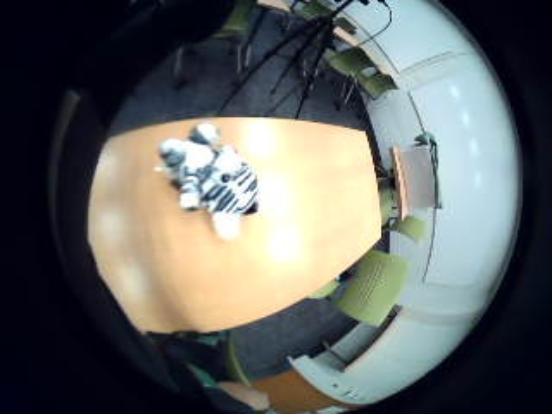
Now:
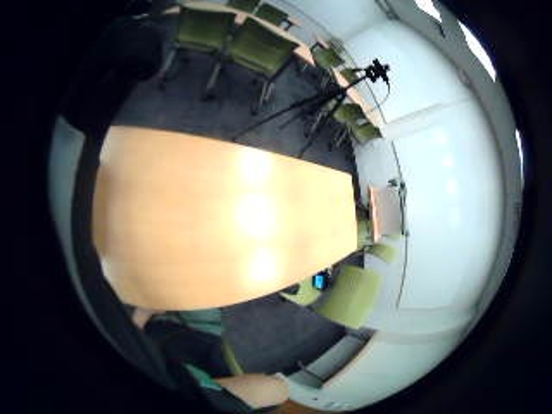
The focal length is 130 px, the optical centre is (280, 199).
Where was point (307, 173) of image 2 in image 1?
[281, 136]
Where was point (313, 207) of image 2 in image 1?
[300, 198]
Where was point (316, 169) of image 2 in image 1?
[300, 127]
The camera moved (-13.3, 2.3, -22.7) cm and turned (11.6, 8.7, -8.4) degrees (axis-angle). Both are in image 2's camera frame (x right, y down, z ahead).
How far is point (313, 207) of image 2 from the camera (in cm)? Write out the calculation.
Match in image 1: (300, 198)
Lens distortion: small
With the camera's turn undone = (300, 198) rotated by (-11.6, -8.7, 8.4) degrees = (278, 226)
Shift in x = 278 - 313 = -35 px
Pixels from centre = 278 - 280 = -2 px
Depth = (focal length * move right - pixels from centre * move ahead) / shift = (130 * (-13.3) - (-2) * (-22.7)) / (-35) = (-1729 - 45.4) / (-35) = -1774.4 / (-35) = 50.7 cm
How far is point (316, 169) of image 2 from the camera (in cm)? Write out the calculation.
Match in image 1: (300, 127)
Lens distortion: too large to triangulate
Depth ≈ 54.2 cm
